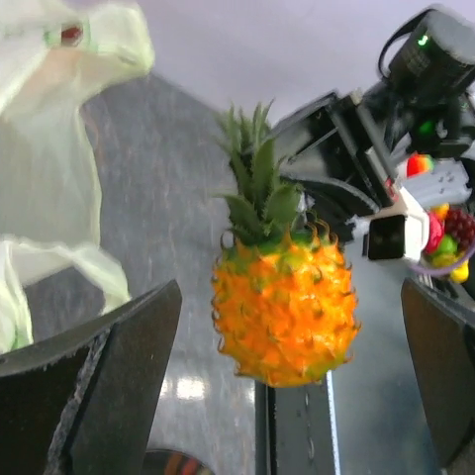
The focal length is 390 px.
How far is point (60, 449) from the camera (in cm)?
7.4
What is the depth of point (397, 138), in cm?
34.8
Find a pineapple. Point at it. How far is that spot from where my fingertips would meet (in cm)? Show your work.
Where the fingertips would meet: at (289, 287), depth ≈ 14.9 cm
Pineapple: at (284, 302), depth ≈ 23.1 cm
Forward = object depth - fingertip depth = 23.1 - 14.9 = 8.2 cm
Right of the fingertips ≈ -0.4 cm
Down from the fingertips ≈ 1.9 cm
Total distance = sqrt(forward^2 + right^2 + down^2) = sqrt(8.2^2 + (-0.4)^2 + 1.9^2) = 8.4 cm
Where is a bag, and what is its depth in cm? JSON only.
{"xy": [27, 190], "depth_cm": 38.6}
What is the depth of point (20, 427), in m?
0.06
